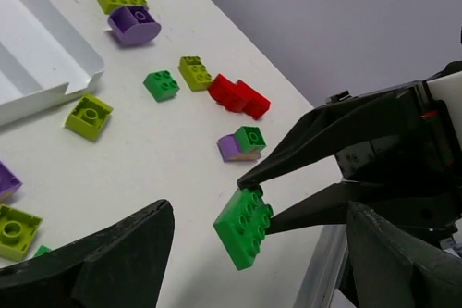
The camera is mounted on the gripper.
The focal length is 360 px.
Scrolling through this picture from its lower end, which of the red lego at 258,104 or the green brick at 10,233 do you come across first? the green brick
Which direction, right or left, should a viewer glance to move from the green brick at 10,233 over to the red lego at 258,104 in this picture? right
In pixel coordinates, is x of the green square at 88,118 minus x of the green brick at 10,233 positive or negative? positive
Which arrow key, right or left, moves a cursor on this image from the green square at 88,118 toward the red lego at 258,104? right
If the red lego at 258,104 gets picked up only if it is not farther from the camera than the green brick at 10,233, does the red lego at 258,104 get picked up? no
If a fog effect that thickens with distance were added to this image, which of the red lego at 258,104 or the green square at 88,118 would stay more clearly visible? the green square
